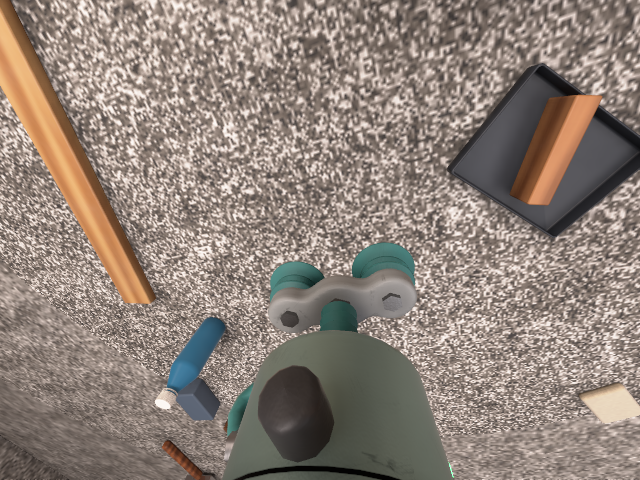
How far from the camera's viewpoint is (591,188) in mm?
377

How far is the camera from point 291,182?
43.4 centimetres

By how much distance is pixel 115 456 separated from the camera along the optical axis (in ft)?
3.844

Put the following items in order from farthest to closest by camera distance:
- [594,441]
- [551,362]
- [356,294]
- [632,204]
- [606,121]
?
[594,441] → [551,362] → [632,204] → [606,121] → [356,294]

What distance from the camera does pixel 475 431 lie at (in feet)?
2.351

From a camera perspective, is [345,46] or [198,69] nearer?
[345,46]

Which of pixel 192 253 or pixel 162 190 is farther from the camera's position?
pixel 192 253

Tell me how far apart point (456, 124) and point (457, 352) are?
0.515 m

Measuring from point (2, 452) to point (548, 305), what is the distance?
7.995 feet

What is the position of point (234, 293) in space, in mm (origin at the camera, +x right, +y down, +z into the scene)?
(-208, 130, 577)

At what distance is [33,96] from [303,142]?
1.499 feet

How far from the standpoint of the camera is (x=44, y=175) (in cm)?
49.0

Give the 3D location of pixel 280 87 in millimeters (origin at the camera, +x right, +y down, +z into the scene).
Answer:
(-61, -237, 368)

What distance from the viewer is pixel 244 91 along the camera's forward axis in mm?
376

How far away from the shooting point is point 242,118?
0.395 meters

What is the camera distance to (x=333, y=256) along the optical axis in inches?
19.51

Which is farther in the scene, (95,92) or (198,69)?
(95,92)

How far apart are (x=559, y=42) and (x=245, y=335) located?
80.1 centimetres

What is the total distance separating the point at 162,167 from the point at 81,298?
51.0 cm

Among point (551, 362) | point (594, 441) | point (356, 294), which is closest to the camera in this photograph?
point (356, 294)

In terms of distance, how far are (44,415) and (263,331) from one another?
1.267 metres

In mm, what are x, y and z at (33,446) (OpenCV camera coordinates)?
(-1510, 1088, 1248)

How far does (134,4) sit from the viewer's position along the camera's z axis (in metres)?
0.342
